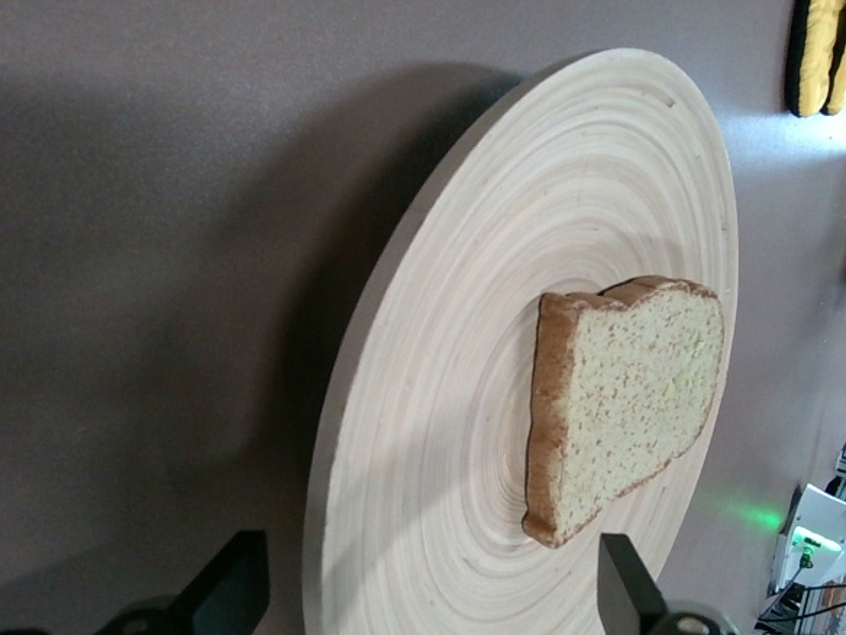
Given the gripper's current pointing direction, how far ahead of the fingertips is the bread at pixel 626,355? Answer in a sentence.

Counting only the direction the gripper points, the bread at pixel 626,355 is ahead of the jaw tips by 4.1in.

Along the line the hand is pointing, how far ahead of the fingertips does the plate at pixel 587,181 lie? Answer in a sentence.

The plate lies ahead of the gripper tips, along the gripper axis, by 2.6in.

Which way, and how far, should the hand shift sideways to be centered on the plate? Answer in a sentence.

Measured left/right from the fingertips, the plate sits 2.2in right.

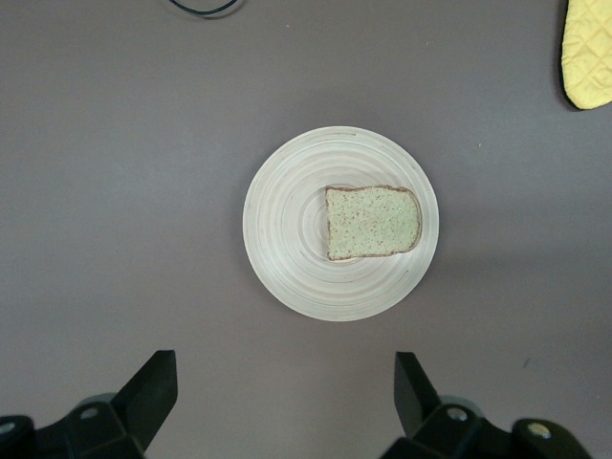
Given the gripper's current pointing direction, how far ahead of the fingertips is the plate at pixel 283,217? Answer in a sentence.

Counting only the direction the gripper points, the plate is ahead of the jaw tips by 17.4in.

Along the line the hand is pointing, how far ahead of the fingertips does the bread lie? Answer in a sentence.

The bread lies ahead of the gripper tips, along the gripper axis, by 16.5in.

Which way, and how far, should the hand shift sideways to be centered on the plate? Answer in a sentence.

Measured left/right from the fingertips, the plate sits 1.2in left.

